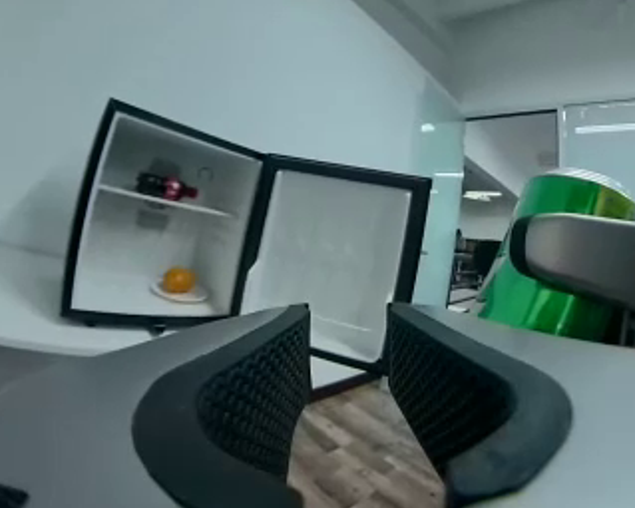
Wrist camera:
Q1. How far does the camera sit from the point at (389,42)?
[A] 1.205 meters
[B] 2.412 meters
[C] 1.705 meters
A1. C

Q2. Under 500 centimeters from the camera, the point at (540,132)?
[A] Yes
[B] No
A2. A

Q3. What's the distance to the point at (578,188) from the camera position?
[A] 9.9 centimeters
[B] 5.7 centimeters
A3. A

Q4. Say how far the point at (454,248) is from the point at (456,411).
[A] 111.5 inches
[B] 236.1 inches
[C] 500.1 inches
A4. A

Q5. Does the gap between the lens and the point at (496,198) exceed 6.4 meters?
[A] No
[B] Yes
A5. A

